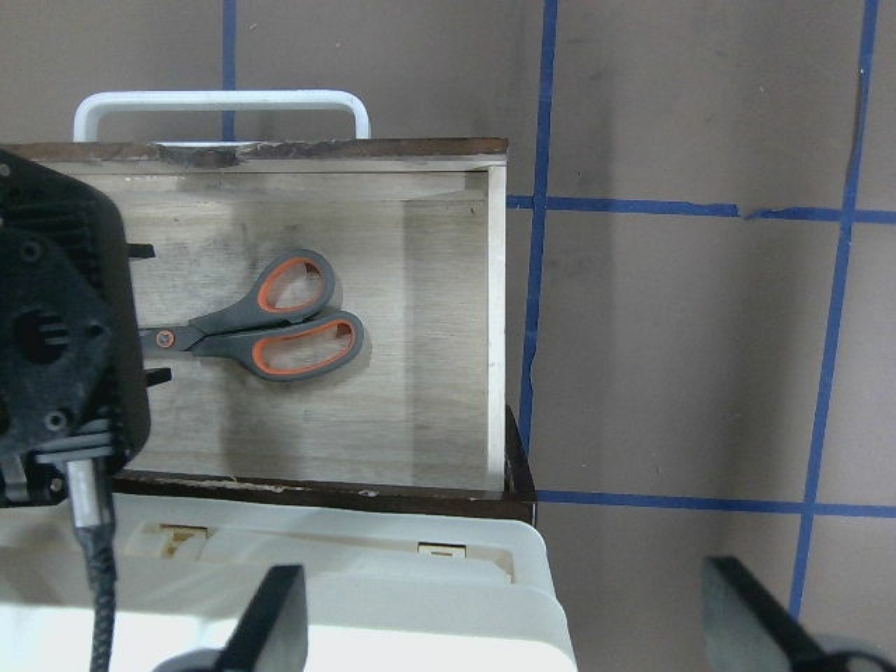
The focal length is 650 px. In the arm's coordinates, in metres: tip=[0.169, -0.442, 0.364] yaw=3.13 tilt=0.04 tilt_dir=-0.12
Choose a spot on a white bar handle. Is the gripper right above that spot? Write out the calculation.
White bar handle: at (94, 105)
Going straight down, the gripper lands at: (487, 410)
Offset right in the picture ≈ -0.242 m
Offset up in the picture ≈ 0.182 m
Picture right, in the arm's axes = (cos(yaw), sin(yaw)) = (cos(3.13), sin(3.13)) = (-1.000, 0.012)
Picture up, in the arm's axes = (-sin(yaw), cos(yaw)) = (-0.012, -1.000)
Move = offset right × picture right + offset up × picture up = -0.242 × (-1.000, 0.012) + 0.182 × (-0.012, -1.000) = (0.240, -0.185) m
New position = tip + move = (0.169, -0.442) + (0.240, -0.185) = (0.409, -0.627) m
Distance to move = √(0.240² + (-0.185)²) = 0.303 m
Lined up (within 0.02 m)? 0.303 ≥ 0.02, so no
